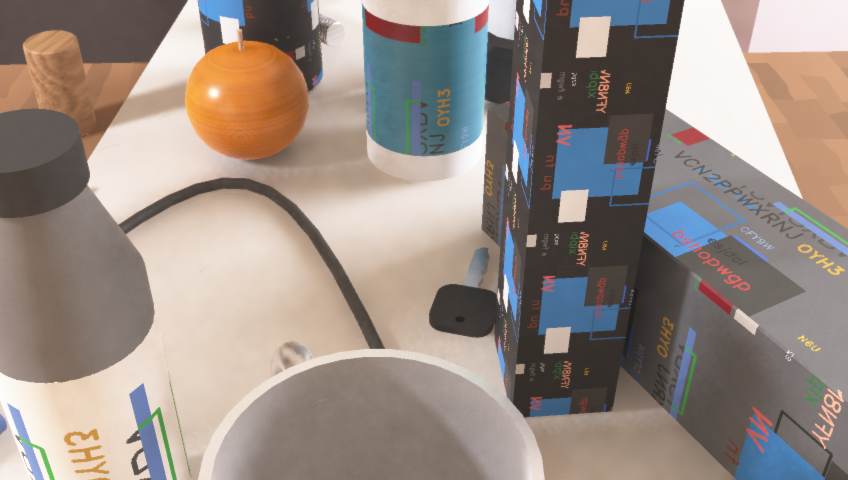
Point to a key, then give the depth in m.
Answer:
(466, 303), 0.415 m

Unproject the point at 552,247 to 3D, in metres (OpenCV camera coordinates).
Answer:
(0.042, 0.002, 0.319)

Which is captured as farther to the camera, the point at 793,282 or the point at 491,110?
the point at 491,110

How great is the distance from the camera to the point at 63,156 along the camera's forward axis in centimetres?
23.5

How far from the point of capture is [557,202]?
308 mm

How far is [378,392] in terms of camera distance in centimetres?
27.4

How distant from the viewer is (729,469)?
347 mm

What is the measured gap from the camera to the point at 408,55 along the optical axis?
1.487ft

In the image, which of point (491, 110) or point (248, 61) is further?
point (248, 61)

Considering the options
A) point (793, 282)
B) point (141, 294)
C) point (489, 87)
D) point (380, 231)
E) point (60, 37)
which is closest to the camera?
point (141, 294)

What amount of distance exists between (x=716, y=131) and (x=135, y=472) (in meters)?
0.370

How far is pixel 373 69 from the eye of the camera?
471mm

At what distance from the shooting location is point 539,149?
0.295 metres

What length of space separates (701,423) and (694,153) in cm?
10.8

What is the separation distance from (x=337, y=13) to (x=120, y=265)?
1.393 feet

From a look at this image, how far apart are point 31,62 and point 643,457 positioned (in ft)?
1.179

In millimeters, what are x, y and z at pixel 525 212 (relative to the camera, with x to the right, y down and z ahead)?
(33, -9, 316)

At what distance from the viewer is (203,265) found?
441 mm
